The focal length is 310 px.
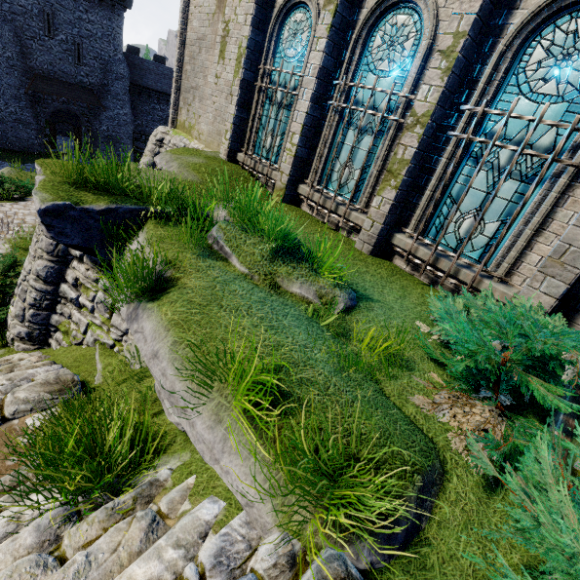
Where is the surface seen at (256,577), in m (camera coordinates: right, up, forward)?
(-0.22, -1.88, 2.07)

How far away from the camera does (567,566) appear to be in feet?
5.11

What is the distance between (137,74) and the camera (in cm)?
3309

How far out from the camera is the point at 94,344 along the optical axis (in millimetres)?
6067

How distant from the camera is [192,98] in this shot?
11605 millimetres

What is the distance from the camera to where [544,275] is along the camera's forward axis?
4.55 m

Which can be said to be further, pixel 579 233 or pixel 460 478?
pixel 579 233

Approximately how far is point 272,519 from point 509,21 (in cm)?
720

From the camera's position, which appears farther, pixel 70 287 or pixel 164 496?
pixel 70 287

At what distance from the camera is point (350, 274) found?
18.3 ft

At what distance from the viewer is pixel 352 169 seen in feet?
23.5

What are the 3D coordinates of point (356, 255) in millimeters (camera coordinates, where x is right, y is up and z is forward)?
(1357, 708, 6407)

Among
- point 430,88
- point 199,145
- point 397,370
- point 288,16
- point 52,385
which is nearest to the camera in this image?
point 397,370

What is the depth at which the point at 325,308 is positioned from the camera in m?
4.33

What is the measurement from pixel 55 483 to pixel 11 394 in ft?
7.46

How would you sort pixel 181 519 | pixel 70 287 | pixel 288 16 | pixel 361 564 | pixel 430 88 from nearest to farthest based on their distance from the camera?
pixel 361 564 < pixel 181 519 < pixel 430 88 < pixel 70 287 < pixel 288 16

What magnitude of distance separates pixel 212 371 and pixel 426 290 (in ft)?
14.6

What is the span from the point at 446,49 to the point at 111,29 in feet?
121

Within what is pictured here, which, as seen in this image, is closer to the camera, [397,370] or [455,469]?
[455,469]

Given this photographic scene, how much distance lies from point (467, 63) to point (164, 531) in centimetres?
748

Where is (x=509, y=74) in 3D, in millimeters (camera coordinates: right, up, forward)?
(3453, 3400, 4902)

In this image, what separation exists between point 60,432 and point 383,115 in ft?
23.1

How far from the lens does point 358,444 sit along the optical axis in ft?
8.44
